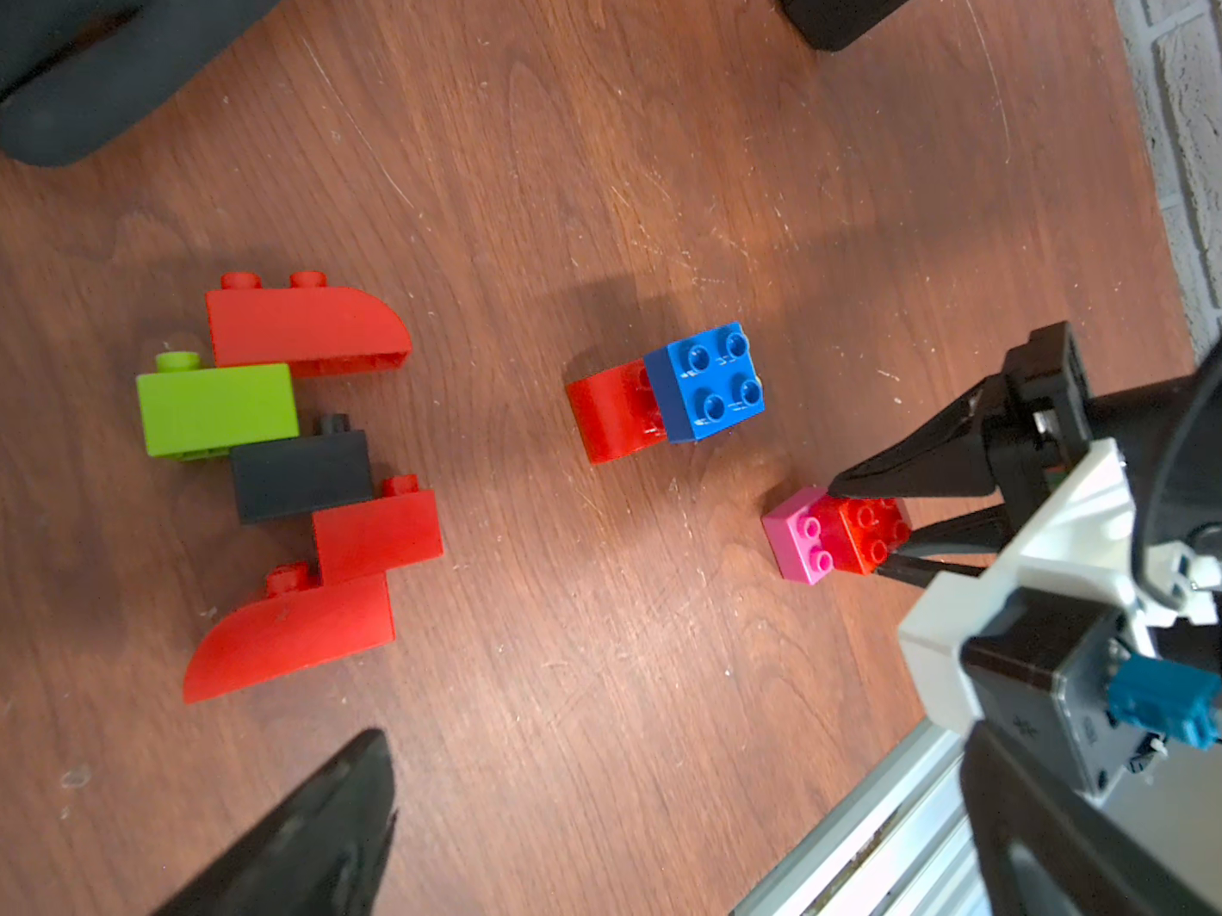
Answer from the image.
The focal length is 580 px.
How wide is the blue brick @ 704,380 from the gripper's point of view? In cm, please. Just the number.

3.6

What's the camera depth reading for the blue brick @ 704,380? In cm, please. Just the number.

19.6

